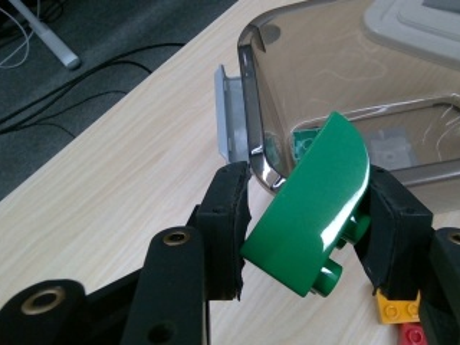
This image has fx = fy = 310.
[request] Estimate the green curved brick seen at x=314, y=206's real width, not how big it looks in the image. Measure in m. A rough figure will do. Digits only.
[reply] 0.03
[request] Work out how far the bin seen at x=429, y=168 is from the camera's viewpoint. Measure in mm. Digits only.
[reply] 163
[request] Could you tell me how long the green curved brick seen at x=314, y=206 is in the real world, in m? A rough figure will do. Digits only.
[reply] 0.05
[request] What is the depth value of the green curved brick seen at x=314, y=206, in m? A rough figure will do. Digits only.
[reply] 0.09
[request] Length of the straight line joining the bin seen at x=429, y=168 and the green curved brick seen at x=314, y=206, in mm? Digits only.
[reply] 103
